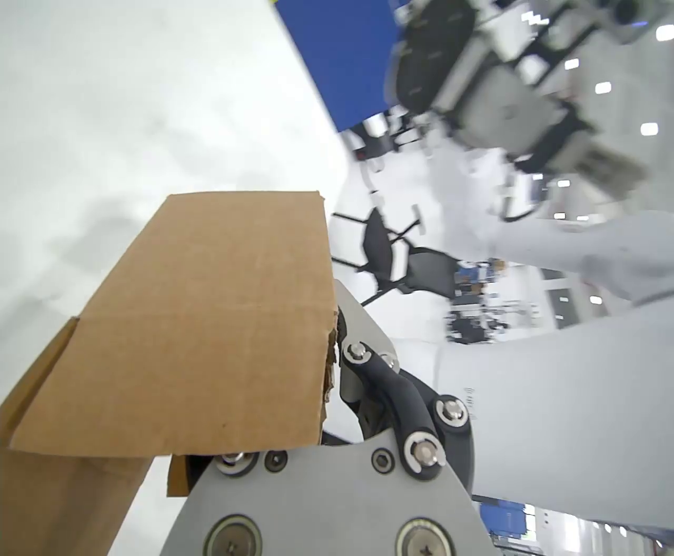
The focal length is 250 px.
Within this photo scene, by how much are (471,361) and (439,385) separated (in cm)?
6.4

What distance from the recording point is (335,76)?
1.202 meters

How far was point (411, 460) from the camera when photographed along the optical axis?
56 mm

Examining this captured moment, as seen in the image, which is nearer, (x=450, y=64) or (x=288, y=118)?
(x=450, y=64)

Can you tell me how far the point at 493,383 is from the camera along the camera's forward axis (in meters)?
0.324

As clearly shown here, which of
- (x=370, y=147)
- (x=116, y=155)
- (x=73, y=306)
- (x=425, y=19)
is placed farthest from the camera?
(x=370, y=147)

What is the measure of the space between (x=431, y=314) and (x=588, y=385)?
495.9 cm

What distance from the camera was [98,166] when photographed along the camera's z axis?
20.3 cm

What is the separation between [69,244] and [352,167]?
2.547 metres

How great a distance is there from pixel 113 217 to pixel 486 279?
7433 mm

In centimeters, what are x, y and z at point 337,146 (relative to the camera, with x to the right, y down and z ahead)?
(2.3, -34.1, 61.5)

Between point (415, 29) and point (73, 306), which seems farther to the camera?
point (73, 306)

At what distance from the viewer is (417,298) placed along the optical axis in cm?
426.4

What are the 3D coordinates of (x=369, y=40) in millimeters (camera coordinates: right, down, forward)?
(185, -1084, 1059)

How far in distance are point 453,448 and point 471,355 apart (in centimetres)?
36.6

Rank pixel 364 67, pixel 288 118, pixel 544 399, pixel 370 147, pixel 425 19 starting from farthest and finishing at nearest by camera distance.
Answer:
pixel 370 147 → pixel 364 67 → pixel 288 118 → pixel 544 399 → pixel 425 19

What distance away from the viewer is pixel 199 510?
0.049 meters

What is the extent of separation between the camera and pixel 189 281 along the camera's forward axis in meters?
0.078

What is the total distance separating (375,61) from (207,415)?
5.003ft

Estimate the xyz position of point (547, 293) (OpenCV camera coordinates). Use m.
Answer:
(5.133, 0.201, 5.674)

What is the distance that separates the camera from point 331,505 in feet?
0.165

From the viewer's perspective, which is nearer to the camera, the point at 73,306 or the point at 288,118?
the point at 73,306

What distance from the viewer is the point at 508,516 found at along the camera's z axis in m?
3.215
